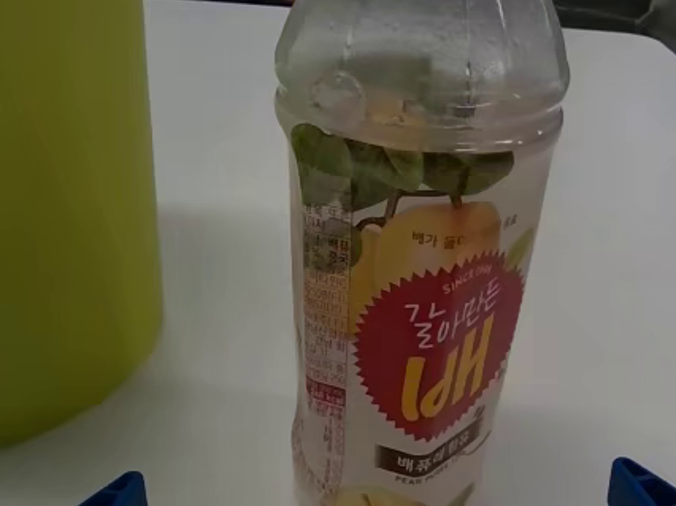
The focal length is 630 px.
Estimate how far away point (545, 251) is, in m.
0.362
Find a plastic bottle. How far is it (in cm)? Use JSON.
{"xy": [419, 175], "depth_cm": 12.6}
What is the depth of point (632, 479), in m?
0.129
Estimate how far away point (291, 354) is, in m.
0.282
